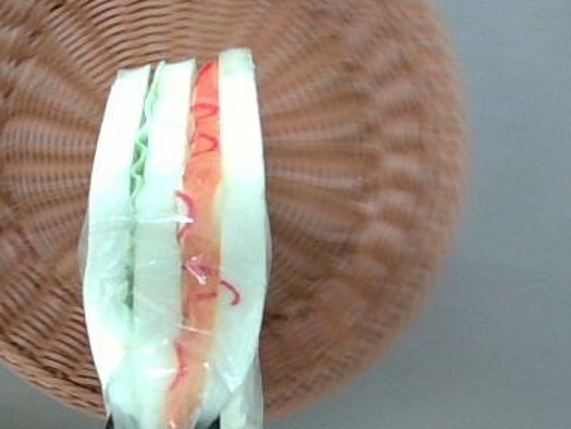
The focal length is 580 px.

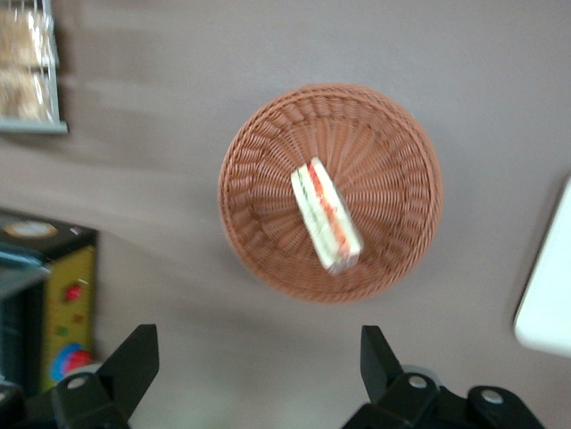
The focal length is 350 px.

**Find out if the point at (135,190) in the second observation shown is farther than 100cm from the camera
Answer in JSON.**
{"estimate": false}

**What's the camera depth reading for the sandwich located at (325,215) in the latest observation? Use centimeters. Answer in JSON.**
{"estimate_cm": 41.8}

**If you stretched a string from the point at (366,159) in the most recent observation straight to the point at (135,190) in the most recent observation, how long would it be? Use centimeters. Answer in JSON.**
{"estimate_cm": 35.5}

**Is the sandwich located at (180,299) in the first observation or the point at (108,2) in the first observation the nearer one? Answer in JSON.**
{"estimate": "sandwich located at (180,299) in the first observation"}

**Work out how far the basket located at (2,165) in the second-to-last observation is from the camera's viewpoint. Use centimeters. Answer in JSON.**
{"estimate_cm": 33.0}

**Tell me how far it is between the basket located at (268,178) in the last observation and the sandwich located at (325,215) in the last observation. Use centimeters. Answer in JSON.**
{"estimate_cm": 12.2}

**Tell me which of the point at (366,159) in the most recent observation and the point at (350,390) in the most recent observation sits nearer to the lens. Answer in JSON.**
{"estimate": "point at (366,159) in the most recent observation"}

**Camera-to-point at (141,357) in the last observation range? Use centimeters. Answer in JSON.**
{"estimate_cm": 13.2}

